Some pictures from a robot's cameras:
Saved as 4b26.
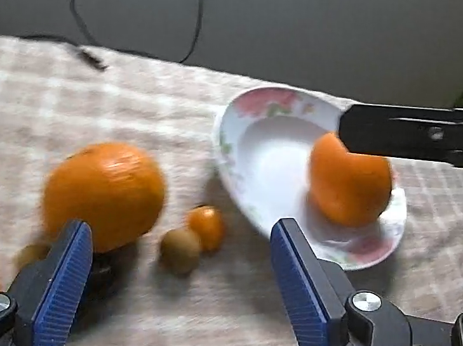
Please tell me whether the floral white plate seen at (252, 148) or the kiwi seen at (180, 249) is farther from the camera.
the floral white plate
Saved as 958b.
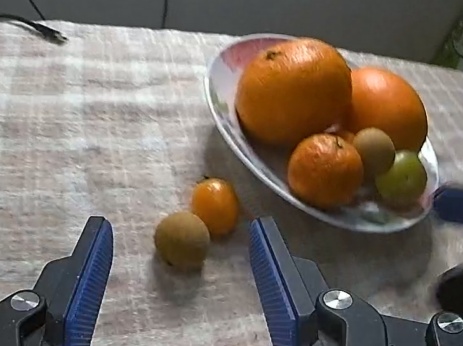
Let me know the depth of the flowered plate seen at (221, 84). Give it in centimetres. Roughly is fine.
approx. 25 centimetres
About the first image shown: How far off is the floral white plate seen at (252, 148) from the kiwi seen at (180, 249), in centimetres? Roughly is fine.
approx. 12 centimetres
